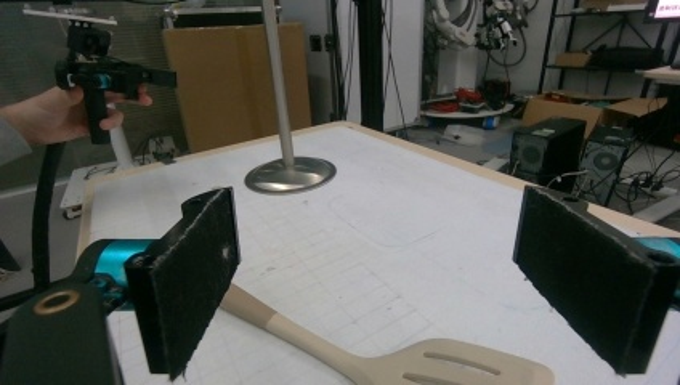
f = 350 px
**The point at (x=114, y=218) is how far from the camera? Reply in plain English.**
The camera is separated from the point at (x=114, y=218) by 47.1cm.

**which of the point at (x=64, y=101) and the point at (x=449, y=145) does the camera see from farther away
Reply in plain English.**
Of the two, the point at (x=64, y=101) and the point at (x=449, y=145), the farther is the point at (x=449, y=145).

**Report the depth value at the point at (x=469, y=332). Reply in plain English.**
Looking through the camera, the point at (x=469, y=332) is about 26.1cm away.

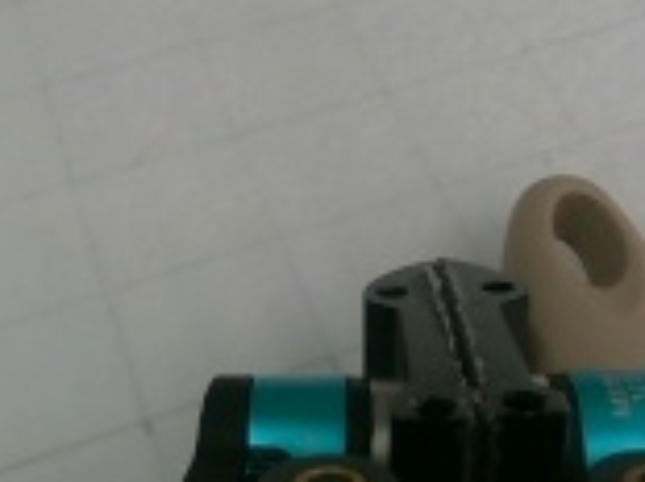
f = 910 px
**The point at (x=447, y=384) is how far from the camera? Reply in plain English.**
The camera is separated from the point at (x=447, y=384) by 7.8cm.

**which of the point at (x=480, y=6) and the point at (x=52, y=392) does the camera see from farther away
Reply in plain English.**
Of the two, the point at (x=480, y=6) and the point at (x=52, y=392), the farther is the point at (x=480, y=6).

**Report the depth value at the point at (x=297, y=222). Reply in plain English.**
Looking through the camera, the point at (x=297, y=222) is about 12.6cm away.

